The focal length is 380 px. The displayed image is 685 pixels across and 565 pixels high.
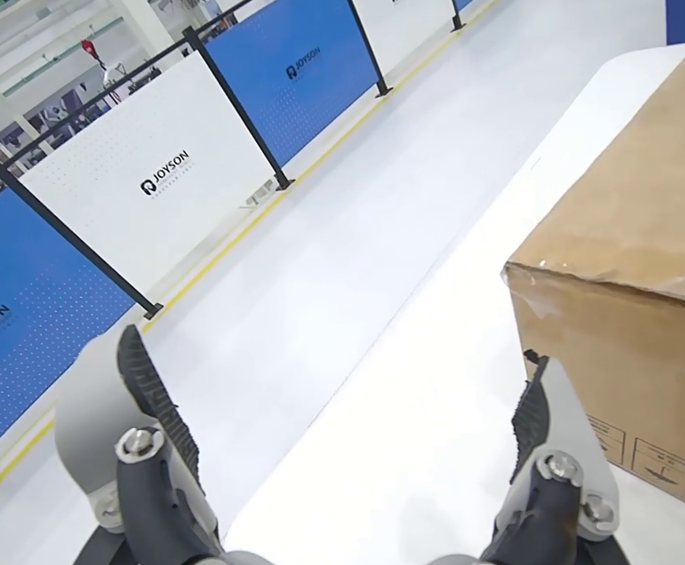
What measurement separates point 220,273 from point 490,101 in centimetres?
203.6

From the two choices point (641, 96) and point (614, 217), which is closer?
point (614, 217)

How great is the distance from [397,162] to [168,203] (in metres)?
1.53

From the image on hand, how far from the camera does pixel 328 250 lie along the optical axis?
2089 millimetres

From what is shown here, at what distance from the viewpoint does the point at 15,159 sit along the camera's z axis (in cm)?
214.7

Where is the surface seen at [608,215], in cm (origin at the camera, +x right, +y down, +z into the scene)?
(13.6, -3.5, 19.5)

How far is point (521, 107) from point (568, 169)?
6.746 feet

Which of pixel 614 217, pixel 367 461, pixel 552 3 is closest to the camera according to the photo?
pixel 614 217

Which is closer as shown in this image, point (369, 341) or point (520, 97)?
point (369, 341)

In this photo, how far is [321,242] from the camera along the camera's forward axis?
2189 millimetres

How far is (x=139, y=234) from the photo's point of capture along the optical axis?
2548 mm

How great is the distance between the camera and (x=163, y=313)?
253.2 cm

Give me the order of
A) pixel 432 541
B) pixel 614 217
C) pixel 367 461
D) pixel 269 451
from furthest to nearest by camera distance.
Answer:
1. pixel 269 451
2. pixel 367 461
3. pixel 432 541
4. pixel 614 217

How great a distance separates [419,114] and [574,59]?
3.259 ft

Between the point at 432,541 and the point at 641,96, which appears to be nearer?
the point at 432,541

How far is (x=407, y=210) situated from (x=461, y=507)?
1.84 metres

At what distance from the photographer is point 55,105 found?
23.761 ft

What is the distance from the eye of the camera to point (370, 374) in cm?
39.6

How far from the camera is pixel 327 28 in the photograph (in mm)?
3007

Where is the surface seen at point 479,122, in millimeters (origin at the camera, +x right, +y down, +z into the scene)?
(803, -937, 2355)

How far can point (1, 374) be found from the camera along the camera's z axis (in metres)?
2.10

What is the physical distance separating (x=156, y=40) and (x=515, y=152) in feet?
7.41

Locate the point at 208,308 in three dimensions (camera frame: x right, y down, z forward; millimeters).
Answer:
(-796, 155, 2261)
